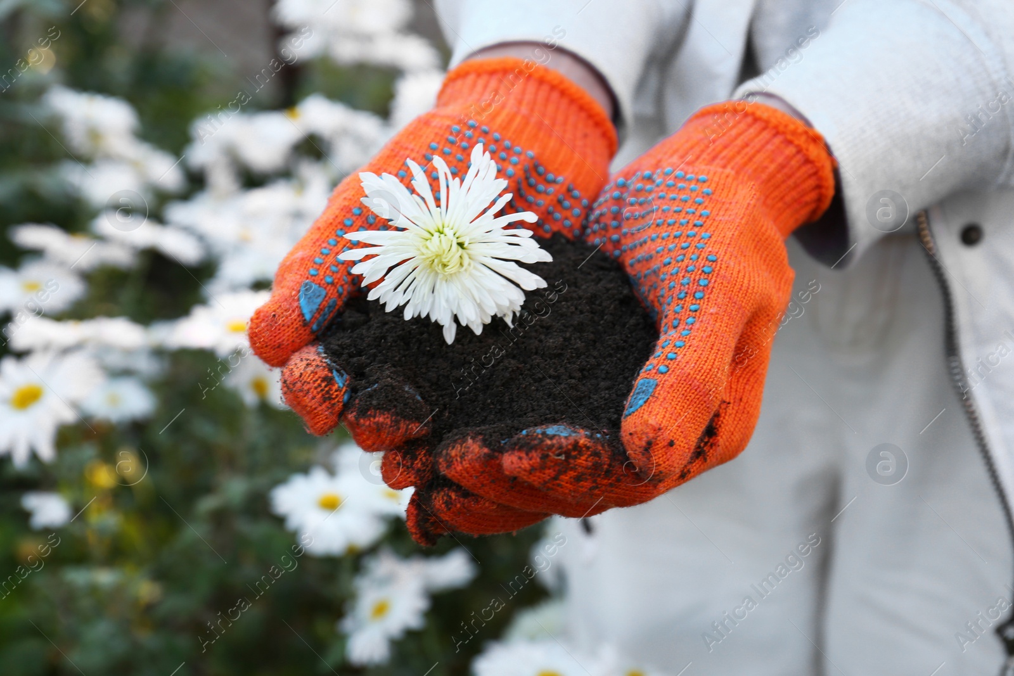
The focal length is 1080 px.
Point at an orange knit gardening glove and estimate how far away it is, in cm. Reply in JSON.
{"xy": [319, 280], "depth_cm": 42.2}
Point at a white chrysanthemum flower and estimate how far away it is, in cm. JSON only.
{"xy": [447, 246], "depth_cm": 42.5}
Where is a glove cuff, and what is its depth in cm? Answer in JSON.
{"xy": [532, 108], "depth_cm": 47.3}
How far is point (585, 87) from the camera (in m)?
0.488
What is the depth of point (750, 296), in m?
0.412
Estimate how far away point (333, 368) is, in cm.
40.6
